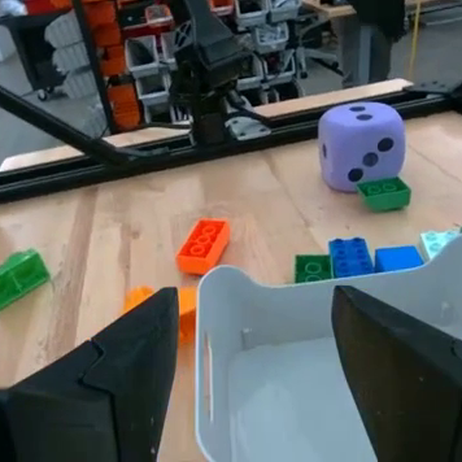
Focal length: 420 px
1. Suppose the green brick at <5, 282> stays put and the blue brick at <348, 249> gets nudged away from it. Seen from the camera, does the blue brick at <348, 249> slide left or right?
Right.
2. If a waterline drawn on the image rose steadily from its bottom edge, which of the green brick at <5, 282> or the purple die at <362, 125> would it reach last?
The purple die.
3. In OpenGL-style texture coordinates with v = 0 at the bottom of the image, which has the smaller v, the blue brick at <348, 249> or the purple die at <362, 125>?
The blue brick.
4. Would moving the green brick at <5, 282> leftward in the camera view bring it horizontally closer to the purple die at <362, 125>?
No.
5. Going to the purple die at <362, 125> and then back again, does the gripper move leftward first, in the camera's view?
No.
